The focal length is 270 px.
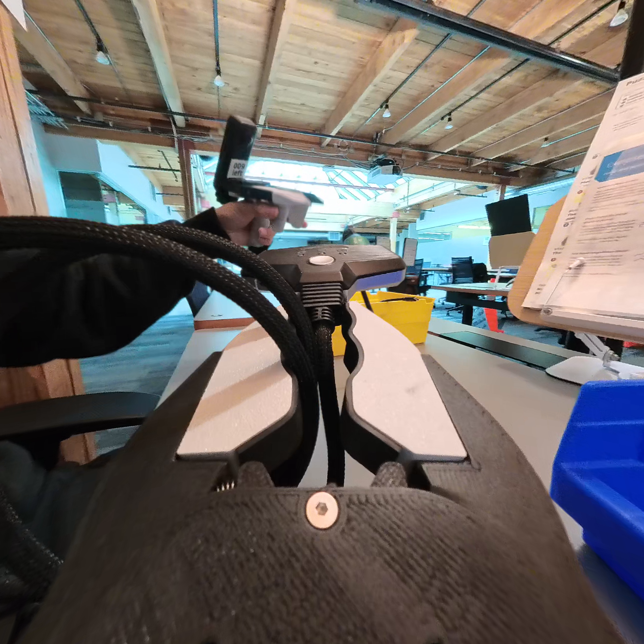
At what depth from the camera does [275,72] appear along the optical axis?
3217 millimetres

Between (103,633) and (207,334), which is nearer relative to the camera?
(103,633)

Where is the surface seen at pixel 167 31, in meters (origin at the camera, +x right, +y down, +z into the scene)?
(-1.682, -3.154, 2.935)

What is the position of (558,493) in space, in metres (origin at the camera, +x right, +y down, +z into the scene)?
(0.146, 0.106, 0.167)

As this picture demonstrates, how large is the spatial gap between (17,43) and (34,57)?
333mm

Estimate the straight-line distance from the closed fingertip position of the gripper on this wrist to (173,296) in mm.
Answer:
371

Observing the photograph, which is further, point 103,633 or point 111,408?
point 111,408

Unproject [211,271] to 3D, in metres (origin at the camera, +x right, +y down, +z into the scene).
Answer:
(-0.030, -0.014, 0.073)

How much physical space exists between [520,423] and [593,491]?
0.17m

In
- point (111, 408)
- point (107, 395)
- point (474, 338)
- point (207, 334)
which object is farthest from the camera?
point (207, 334)

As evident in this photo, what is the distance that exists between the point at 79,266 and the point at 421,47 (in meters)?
4.49

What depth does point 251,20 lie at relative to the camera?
282.5cm

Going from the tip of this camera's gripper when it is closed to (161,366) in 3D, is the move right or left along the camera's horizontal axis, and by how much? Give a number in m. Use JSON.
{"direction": "left", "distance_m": 1.469}

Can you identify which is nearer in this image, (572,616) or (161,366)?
(572,616)

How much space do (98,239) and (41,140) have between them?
595.4 centimetres

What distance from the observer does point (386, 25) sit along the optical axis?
2.92 m

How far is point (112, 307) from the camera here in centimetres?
38.5

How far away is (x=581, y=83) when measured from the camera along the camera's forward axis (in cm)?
386.1

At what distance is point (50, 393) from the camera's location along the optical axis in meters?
0.65

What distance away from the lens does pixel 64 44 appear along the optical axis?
304.7cm

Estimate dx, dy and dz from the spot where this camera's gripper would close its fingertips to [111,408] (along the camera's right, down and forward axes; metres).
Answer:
(-0.307, 0.135, 0.250)

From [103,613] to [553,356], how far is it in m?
0.68

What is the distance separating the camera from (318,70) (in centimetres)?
354.4

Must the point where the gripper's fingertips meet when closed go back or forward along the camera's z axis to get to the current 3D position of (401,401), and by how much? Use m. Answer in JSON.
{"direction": "back", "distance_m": 0.068}

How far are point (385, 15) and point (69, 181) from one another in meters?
4.97

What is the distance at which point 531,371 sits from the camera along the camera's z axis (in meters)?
0.45

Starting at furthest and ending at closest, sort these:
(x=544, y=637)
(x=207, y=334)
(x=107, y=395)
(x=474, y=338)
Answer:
(x=207, y=334) → (x=474, y=338) → (x=107, y=395) → (x=544, y=637)
